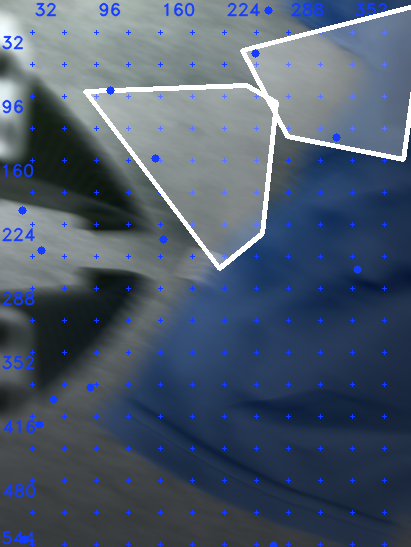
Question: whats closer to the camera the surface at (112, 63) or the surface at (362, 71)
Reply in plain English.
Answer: For the surface at (112, 63) versus the surface at (362, 71), closer to the camera is the surface at (112, 63).

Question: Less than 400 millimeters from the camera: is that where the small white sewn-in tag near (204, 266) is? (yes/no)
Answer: yes

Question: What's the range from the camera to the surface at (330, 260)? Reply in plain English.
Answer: The surface at (330, 260) sits 188 millimeters from the camera.

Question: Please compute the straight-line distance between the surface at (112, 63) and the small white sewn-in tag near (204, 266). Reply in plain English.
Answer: The surface at (112, 63) and the small white sewn-in tag near (204, 266) sit about 92 millimeters from each other.

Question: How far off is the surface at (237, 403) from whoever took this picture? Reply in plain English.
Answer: In camera coordinates, the surface at (237, 403) has a depth of 189 millimeters.

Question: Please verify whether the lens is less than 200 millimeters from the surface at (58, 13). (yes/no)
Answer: yes

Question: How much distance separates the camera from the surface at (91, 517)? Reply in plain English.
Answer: From where the picture was taken, the surface at (91, 517) is about 179 millimeters away.

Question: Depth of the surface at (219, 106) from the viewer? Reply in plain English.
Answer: Relative to the camera, the surface at (219, 106) sits at a depth of 170 millimeters.

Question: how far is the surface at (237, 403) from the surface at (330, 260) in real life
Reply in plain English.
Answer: From the surface at (330, 260) to the surface at (237, 403) it is 83 millimeters.

